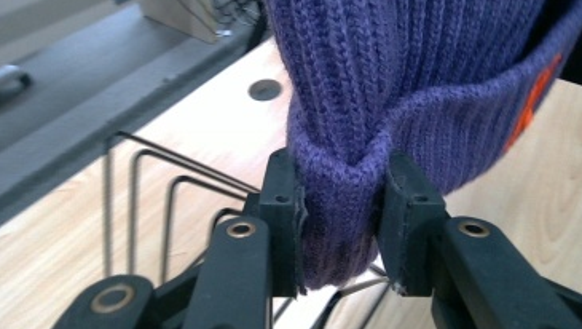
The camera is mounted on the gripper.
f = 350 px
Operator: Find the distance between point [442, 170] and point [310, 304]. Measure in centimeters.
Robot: 22.5 centimetres
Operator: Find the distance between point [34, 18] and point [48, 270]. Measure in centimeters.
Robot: 113.3 centimetres
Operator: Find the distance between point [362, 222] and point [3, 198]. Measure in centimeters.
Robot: 146.9 centimetres
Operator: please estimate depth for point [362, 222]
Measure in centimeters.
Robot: 9.0 centimetres
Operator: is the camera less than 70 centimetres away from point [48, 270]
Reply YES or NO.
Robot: YES
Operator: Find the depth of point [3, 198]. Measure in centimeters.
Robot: 118.0 centimetres
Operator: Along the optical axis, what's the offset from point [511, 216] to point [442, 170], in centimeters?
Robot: -22.4 centimetres
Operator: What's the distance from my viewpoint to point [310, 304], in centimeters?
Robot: 30.4 centimetres
